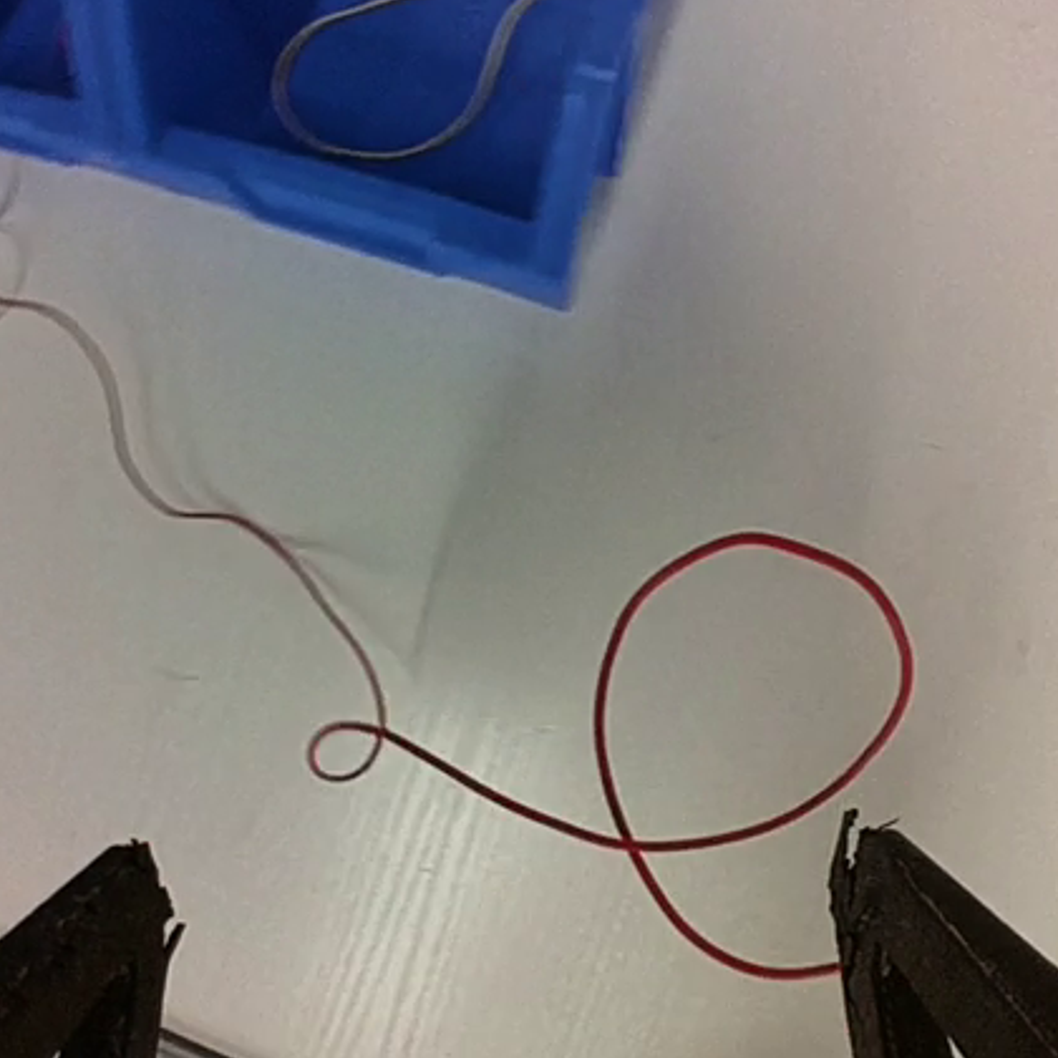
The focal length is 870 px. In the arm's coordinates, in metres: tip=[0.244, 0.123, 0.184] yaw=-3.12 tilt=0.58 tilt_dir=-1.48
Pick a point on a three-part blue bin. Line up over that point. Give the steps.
Three-part blue bin: at (94, 6)
Spot straight below the gripper: (529, 685)
Error right in the image ≈ -0.118 m
Error up in the image ≈ 0.199 m
Image right, in the arm's axes = (cos(yaw), sin(yaw)) = (cos(-3.12), sin(-3.12)) = (-1.000, -0.022)
Image up, in the arm's axes = (-sin(yaw), cos(yaw)) = (0.022, -1.000)
Move = error right × image right + error up × image up = -0.118 × (-1.000, -0.022) + 0.199 × (0.022, -1.000) = (0.122, -0.196) m
Goal = tip + move = (0.244, 0.123) + (0.122, -0.196) = (0.366, -0.073) m
Length of the move = √(0.122² + (-0.196)²) = 0.231 m
Already lined up (within 0.02 m)? 0.231 ≥ 0.02, so no
